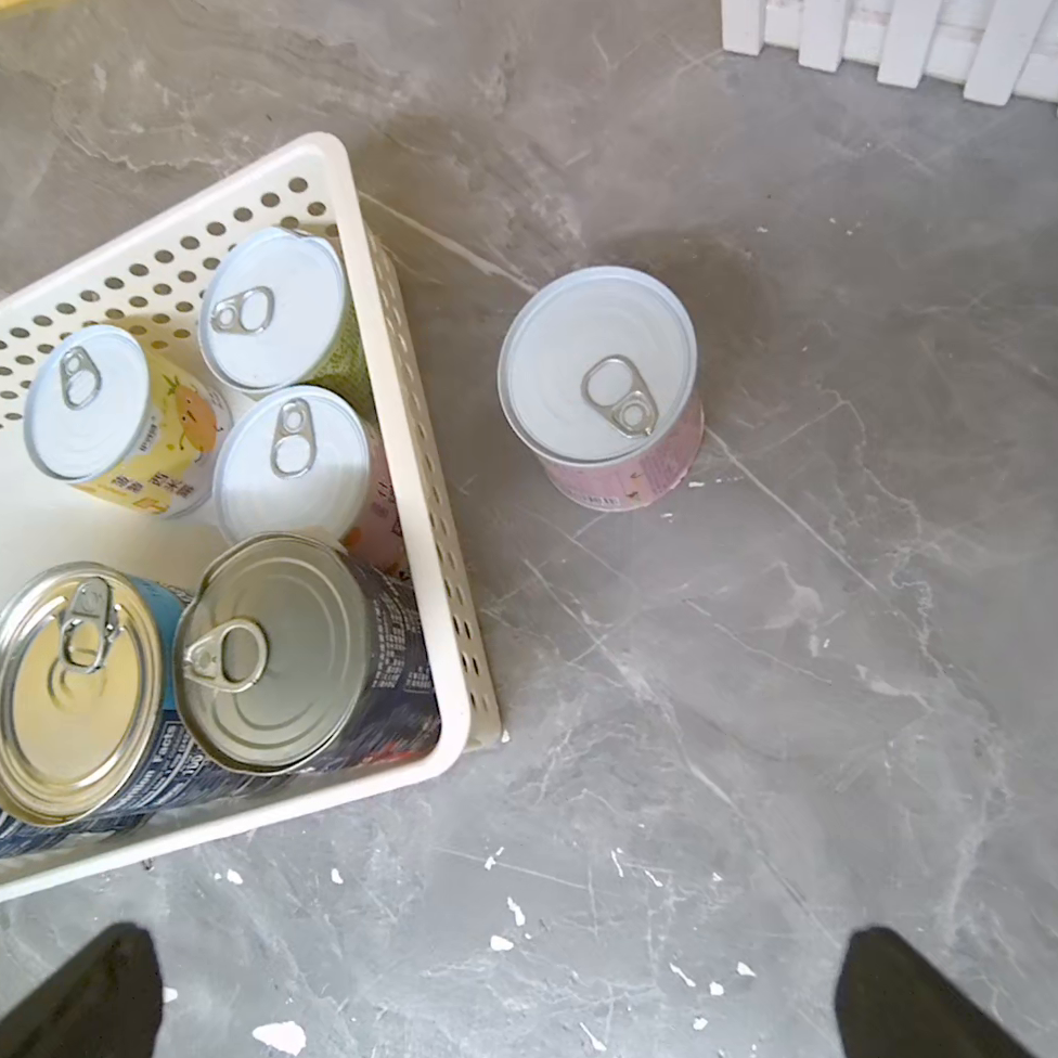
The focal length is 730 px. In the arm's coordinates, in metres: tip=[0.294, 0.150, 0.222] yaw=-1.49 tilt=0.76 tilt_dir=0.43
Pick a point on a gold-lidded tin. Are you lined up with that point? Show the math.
Gold-lidded tin: pixel (84, 745)
Spot straight below the gripper: (643, 816)
Error right in the image: about -0.179 m
Error up in the image: about 0.023 m
Image right, in the arm's axes = (cos(yaw), sin(yaw)) = (cos(-1.49), sin(-1.49)) = (0.081, -0.997)
Image up, in the arm's axes = (-sin(yaw), cos(yaw)) = (0.997, 0.081)
Move = error right * image right + error up * image up = -0.179 * (0.081, -0.997) + 0.023 * (0.997, 0.081) = (0.008, 0.180) m
Target = tip + move = (0.294, 0.150) + (0.008, 0.180) = (0.302, 0.330) m
Distance to move = sqrt(0.008^2 + 0.180^2) = 0.180 m
Lined up (within 0.02 m)? 0.180 >= 0.02, so no
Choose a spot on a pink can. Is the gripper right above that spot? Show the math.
Pink can: pixel (596, 357)
Spot straight below the gripper: (643, 816)
Error right in the image: about -0.005 m
Error up in the image: about 0.159 m
Image right, in the arm's axes = (cos(yaw), sin(yaw)) = (cos(-1.49), sin(-1.49)) = (0.081, -0.997)
Image up, in the arm's axes = (-sin(yaw), cos(yaw)) = (0.997, 0.081)
Move = error right * image right + error up * image up = -0.005 * (0.081, -0.997) + 0.159 * (0.997, 0.081) = (0.158, 0.018) m
Target = tip + move = (0.294, 0.150) + (0.158, 0.018) = (0.452, 0.168) m
Distance to move = sqrt(0.158^2 + 0.018^2) = 0.159 m
Lined up (within 0.02 m)? 0.159 >= 0.02, so no
